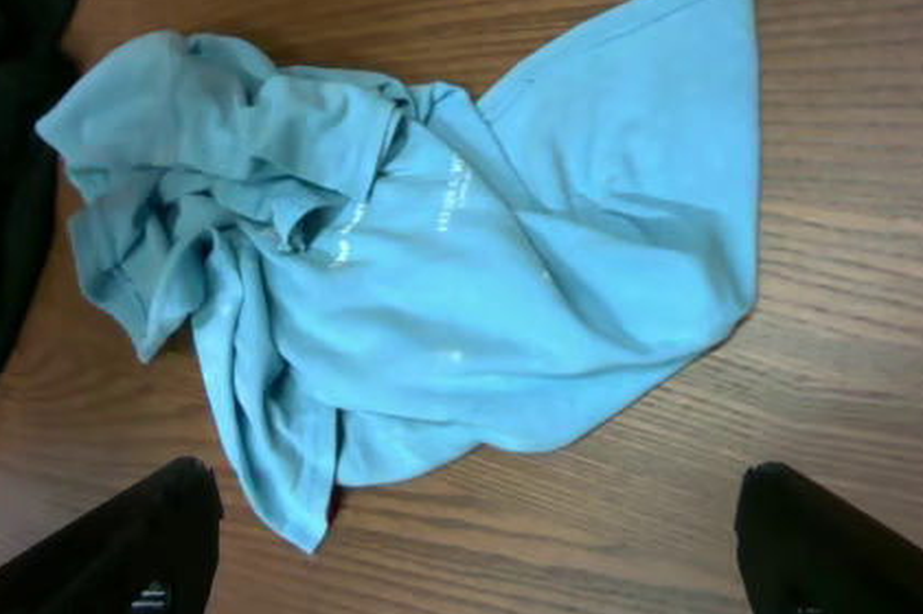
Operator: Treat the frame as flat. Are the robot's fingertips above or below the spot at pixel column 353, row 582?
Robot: Above
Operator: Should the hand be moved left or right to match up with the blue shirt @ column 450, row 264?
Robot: Left
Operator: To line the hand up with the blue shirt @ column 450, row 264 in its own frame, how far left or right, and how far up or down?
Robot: Left by 0.014 meters, down by 0.081 meters
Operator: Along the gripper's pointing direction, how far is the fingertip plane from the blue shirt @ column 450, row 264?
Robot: 0.231 meters
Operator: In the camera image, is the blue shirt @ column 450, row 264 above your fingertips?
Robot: Yes
